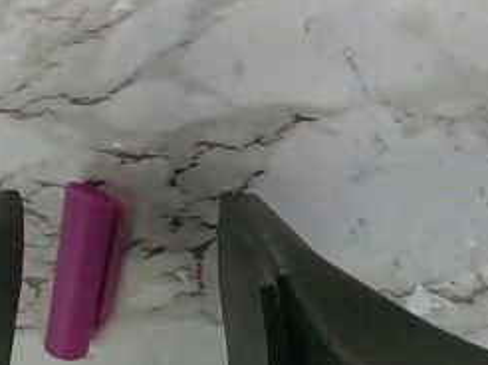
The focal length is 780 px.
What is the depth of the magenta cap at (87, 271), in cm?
18.3
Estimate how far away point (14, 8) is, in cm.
18.4
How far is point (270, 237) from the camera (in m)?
0.114
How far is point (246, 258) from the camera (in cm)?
10.8
